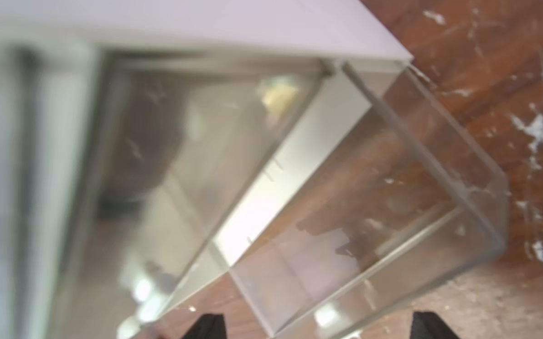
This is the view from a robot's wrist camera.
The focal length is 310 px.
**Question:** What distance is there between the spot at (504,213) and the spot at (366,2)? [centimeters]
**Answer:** 8.3 centimeters

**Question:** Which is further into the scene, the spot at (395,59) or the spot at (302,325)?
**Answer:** the spot at (302,325)

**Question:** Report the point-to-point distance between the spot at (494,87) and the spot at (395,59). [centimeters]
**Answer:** 3.1 centimeters

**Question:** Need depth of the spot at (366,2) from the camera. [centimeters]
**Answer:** 10.7 centimeters

